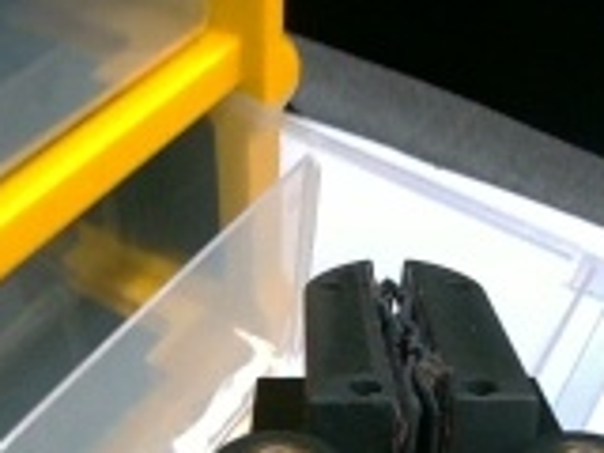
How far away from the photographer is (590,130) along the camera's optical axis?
138.0 cm

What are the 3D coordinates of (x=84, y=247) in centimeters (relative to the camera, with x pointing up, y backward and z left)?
(-0.7, -27.1, 7.1)

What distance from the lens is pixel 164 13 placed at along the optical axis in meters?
0.175

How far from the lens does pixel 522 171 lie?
141.5cm

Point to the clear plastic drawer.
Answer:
[266, 345]

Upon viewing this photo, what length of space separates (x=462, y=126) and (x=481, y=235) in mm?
1340

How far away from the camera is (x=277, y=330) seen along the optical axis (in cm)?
22.6

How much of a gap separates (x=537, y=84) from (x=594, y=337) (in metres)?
1.287

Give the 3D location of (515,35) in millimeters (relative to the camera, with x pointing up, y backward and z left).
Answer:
(302, -1341, -342)

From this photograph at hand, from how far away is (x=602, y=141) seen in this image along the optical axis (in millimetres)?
1382

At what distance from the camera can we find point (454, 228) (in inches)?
7.63

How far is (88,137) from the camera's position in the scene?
16.1cm

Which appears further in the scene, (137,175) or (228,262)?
(137,175)

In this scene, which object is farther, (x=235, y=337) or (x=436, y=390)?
(x=235, y=337)

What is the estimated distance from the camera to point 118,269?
264 mm

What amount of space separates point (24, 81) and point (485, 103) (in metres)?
1.392

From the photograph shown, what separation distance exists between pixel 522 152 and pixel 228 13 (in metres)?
1.325

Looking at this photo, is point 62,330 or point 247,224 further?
point 62,330
